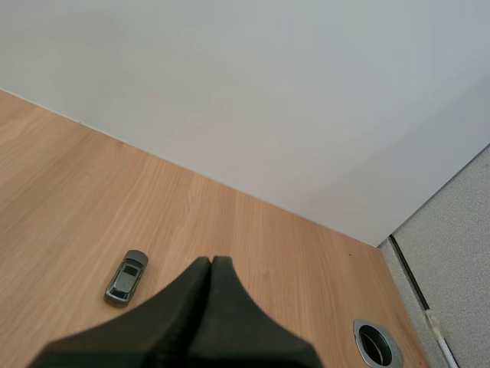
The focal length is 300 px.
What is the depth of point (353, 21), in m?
0.38
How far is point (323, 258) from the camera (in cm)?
51.1
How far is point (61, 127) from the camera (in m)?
0.45
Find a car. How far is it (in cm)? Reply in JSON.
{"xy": [121, 287], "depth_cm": 29.3}
